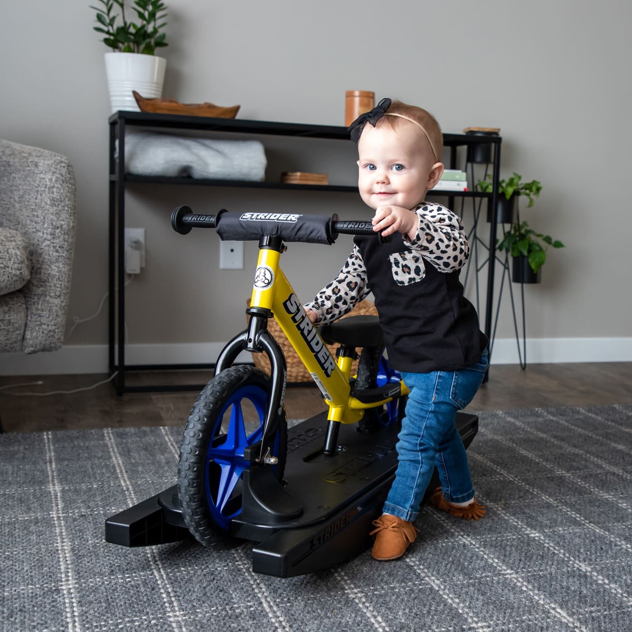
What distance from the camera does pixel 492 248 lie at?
2426 millimetres

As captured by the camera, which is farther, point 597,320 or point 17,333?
point 597,320

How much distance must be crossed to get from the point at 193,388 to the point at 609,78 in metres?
2.02

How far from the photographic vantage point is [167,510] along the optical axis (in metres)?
1.13

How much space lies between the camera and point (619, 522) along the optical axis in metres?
1.38

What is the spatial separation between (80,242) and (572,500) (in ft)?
5.57

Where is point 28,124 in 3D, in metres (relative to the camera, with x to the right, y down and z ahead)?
(-0.90, -0.60, 2.30)

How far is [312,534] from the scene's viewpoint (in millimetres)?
1055

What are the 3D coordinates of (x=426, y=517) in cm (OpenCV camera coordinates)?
(21, 38, 138)

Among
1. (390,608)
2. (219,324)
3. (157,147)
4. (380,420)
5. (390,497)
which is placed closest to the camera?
(390,608)

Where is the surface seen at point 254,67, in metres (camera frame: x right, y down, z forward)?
(-0.21, -0.84, 2.49)

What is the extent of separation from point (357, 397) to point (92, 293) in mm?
1370

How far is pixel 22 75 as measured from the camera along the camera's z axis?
227 centimetres

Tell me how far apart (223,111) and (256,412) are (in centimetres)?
124

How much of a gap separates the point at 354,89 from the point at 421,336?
5.17 ft

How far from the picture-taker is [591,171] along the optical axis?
2928 millimetres

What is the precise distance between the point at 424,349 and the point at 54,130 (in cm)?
161

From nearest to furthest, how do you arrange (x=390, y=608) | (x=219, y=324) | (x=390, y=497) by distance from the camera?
(x=390, y=608), (x=390, y=497), (x=219, y=324)

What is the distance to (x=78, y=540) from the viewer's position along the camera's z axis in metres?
1.21

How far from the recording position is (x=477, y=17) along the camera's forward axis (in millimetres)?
2697

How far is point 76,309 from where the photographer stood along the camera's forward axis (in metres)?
2.43

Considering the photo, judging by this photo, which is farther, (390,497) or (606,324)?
(606,324)
